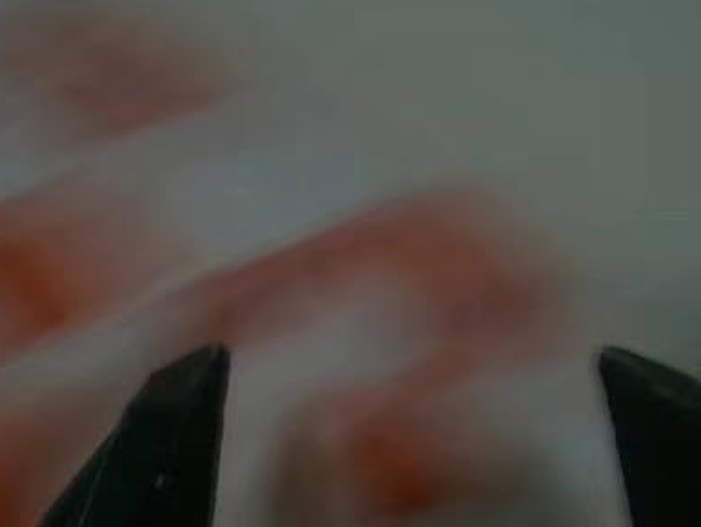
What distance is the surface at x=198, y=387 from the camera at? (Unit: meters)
The surface at x=198, y=387 appears at a camera distance of 0.091 meters.
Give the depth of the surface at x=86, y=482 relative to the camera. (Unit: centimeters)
Along the camera's viewing axis, the surface at x=86, y=482 is 7.4 centimeters out.
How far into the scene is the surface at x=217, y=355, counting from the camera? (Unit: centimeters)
The surface at x=217, y=355 appears at a camera distance of 10.4 centimeters.
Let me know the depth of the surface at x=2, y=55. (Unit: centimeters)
From the lens, the surface at x=2, y=55 is about 27.7 centimeters away.
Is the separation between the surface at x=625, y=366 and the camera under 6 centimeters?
nope
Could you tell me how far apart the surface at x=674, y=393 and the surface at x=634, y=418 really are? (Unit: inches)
The surface at x=674, y=393 and the surface at x=634, y=418 are 0.4 inches apart.
